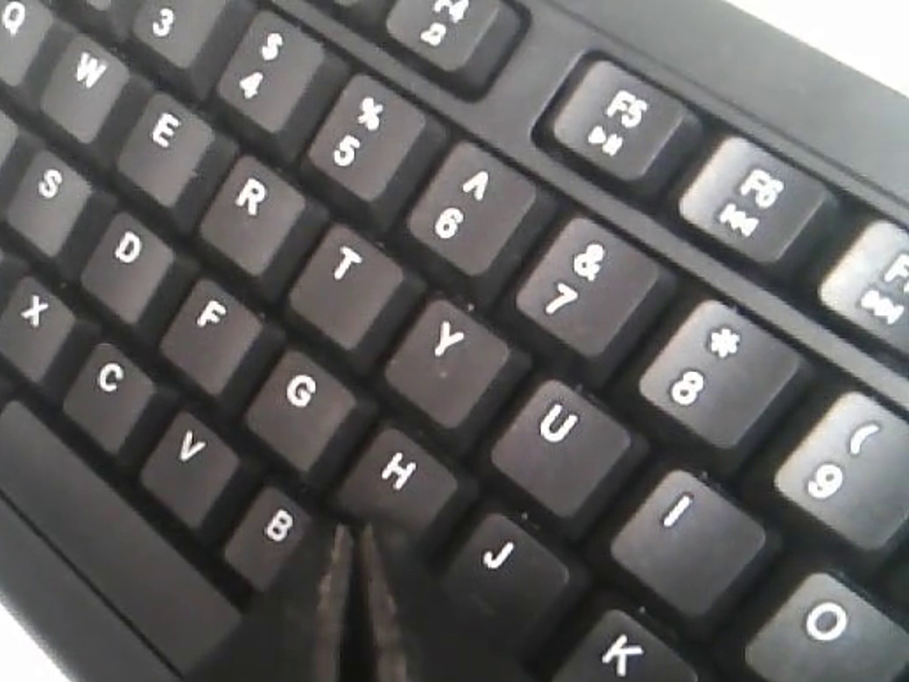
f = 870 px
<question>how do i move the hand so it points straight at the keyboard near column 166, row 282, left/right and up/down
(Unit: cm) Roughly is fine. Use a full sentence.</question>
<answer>Centering the claw on the keyboard near column 166, row 282 means moving it 3 cm to the left and 4 cm up.</answer>
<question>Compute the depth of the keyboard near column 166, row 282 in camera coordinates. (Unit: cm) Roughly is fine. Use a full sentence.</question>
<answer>From the viewpoint of this photo, the keyboard near column 166, row 282 is 14 cm away.</answer>
